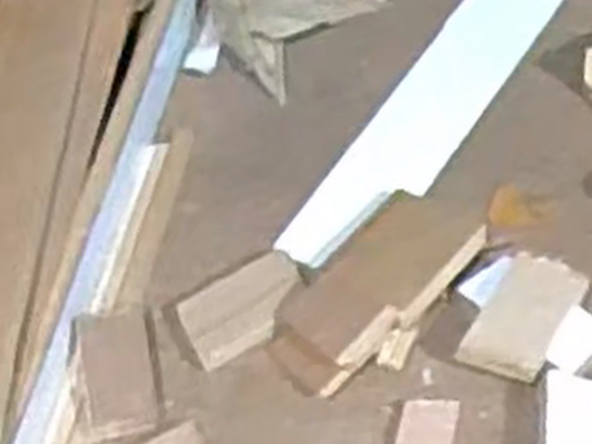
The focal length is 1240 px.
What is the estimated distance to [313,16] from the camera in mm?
1010

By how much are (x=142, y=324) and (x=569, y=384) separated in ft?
0.950

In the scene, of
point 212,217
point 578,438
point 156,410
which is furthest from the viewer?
point 212,217

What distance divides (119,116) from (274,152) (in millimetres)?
116

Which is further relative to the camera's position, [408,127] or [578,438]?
[408,127]

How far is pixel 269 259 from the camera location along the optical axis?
0.880m

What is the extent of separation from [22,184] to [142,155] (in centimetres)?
9.5

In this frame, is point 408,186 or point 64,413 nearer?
point 64,413

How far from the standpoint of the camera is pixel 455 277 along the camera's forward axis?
2.735 ft

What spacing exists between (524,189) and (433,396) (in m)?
0.177

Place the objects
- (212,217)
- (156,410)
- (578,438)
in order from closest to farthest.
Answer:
(578,438), (156,410), (212,217)

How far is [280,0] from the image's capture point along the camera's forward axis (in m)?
1.015

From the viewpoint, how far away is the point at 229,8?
1009mm

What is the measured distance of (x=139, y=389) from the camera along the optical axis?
831mm

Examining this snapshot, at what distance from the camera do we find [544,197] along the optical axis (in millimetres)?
878

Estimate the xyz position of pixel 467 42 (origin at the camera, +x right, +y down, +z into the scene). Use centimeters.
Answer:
(13.6, -14.2, 98.2)

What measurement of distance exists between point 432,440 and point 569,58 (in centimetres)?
33.8

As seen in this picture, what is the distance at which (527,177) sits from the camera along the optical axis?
0.890 meters

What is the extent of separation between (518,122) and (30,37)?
0.373m

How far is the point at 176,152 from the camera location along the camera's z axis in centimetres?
94.7

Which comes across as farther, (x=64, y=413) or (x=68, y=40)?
(x=68, y=40)

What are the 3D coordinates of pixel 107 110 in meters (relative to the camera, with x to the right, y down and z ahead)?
(-0.137, -0.082, 0.940)

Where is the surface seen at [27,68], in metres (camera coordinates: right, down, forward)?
(-0.197, -0.113, 0.952)
